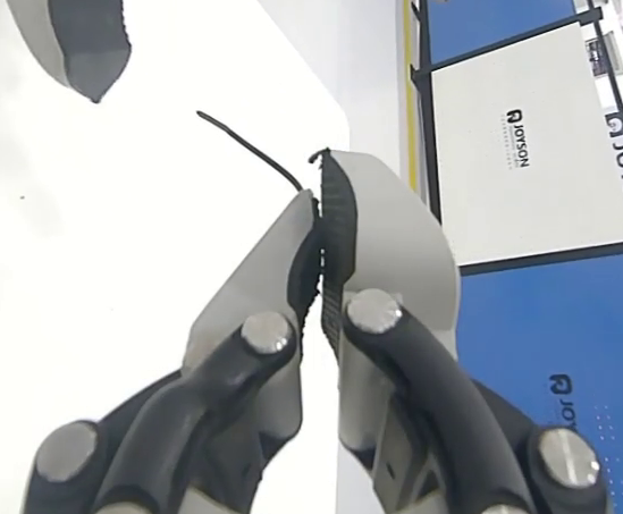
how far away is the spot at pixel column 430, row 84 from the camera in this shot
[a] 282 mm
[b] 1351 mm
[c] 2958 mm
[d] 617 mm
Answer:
[c]
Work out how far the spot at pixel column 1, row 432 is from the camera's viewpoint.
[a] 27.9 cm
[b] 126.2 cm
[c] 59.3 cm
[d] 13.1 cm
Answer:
[a]
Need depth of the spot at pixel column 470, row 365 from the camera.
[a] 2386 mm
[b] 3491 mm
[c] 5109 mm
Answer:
[a]
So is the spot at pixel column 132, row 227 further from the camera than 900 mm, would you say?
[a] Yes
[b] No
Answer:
[b]
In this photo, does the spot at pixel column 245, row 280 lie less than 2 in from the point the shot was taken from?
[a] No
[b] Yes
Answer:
[a]
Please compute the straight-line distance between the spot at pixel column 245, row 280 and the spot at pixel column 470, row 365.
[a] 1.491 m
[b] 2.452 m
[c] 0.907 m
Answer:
[b]
